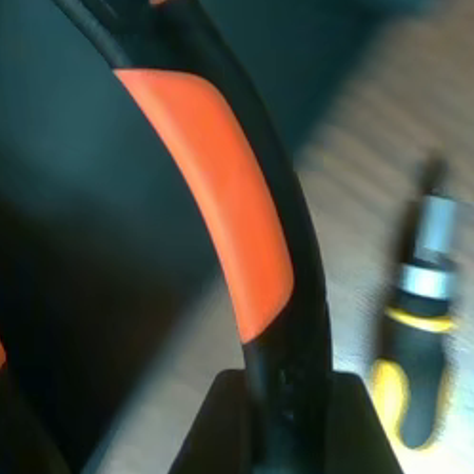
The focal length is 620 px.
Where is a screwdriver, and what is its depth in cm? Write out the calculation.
Location: (410, 377)
Edges: (407, 446), (423, 174)
Apparent size = sqrt((423 - 407)^2 + (446 - 174)^2) = 272 px
Physical size: about 10.3 cm
Depth = focal length * physical size / apparent size = 620 * 10.3 / 272 = 23.5 cm
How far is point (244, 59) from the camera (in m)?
0.22
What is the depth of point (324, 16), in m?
0.22
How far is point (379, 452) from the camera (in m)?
0.07
